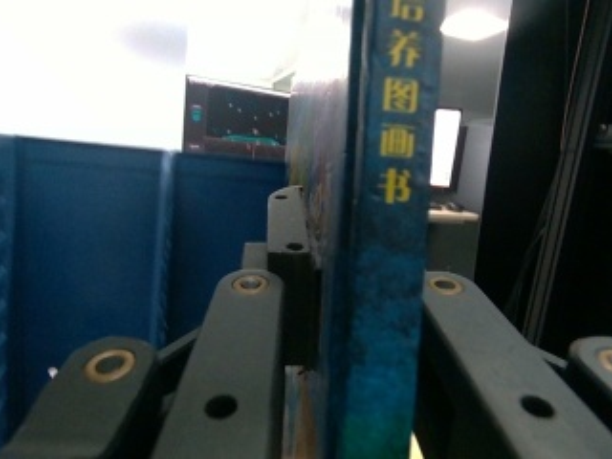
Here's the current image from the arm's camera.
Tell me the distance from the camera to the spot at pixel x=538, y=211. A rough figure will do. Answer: approximately 5 feet
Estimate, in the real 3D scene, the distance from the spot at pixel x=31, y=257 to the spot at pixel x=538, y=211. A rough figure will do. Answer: approximately 5 feet
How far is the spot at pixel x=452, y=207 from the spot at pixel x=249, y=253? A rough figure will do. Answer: approximately 6 feet
